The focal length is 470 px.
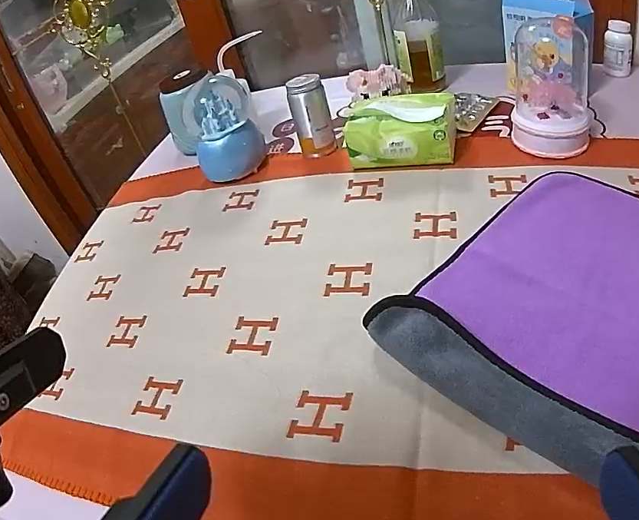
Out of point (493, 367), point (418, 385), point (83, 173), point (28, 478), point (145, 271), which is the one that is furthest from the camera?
point (83, 173)

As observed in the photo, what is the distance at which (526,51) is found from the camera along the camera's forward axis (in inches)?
19.09

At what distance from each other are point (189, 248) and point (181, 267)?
0.036 m

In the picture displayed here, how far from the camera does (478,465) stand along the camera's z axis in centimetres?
29.9

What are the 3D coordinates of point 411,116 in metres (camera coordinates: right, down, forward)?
(0.107, -0.177, 0.549)

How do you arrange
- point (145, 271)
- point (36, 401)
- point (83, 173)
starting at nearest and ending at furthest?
1. point (36, 401)
2. point (145, 271)
3. point (83, 173)

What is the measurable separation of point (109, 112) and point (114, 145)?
0.111m

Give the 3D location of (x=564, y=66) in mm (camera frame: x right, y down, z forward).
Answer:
(276, -238, 467)

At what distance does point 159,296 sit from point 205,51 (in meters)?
0.616

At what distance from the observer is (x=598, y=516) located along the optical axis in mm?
240

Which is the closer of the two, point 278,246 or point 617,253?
point 617,253

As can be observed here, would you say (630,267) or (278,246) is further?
(278,246)

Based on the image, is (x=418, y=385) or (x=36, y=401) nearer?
(x=418, y=385)

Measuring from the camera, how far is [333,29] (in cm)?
88.3

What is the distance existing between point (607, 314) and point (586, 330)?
29 millimetres

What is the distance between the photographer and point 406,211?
0.523 meters

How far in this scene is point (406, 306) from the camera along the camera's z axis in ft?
1.229

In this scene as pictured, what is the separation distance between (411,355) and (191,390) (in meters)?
0.213

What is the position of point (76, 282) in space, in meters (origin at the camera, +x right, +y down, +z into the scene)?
(-0.362, 0.023, 0.629)

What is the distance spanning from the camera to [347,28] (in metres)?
0.876

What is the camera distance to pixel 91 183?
1.370 m

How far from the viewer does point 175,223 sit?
64.8 centimetres

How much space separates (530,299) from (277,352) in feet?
0.771
